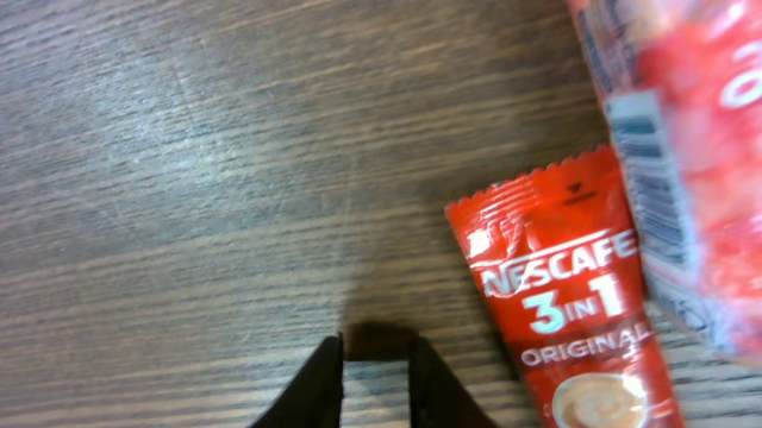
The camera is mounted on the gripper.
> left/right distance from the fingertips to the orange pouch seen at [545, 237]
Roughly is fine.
3 centimeters right
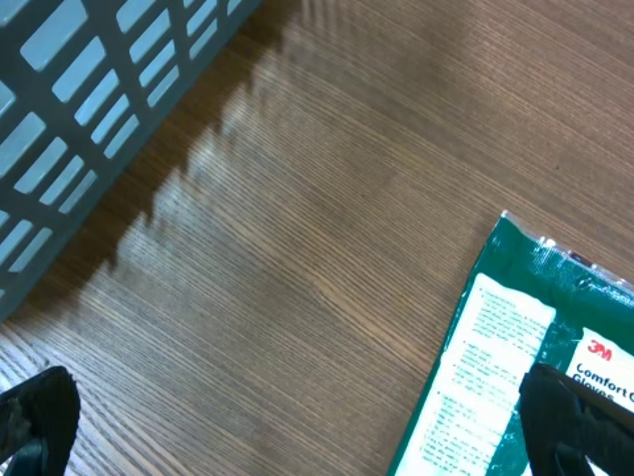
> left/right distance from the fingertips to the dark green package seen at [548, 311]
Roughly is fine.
15 centimeters right
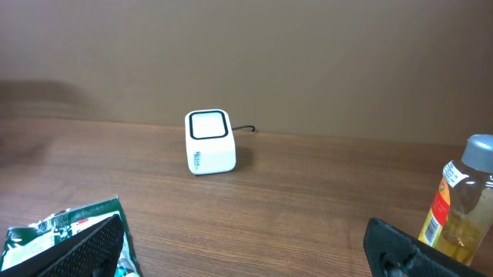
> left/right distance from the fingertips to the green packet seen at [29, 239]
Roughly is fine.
29 centimeters left
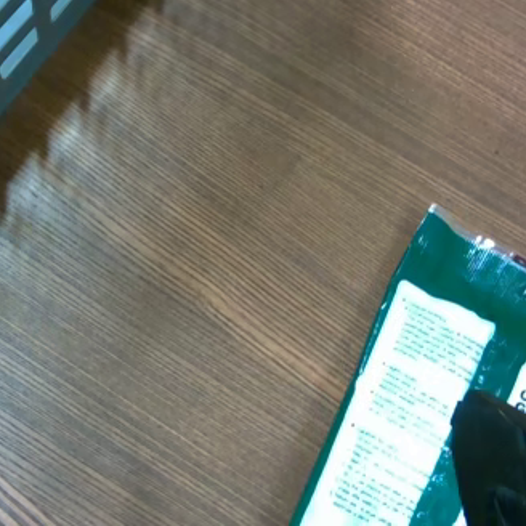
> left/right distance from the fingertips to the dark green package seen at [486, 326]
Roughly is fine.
15 centimeters right
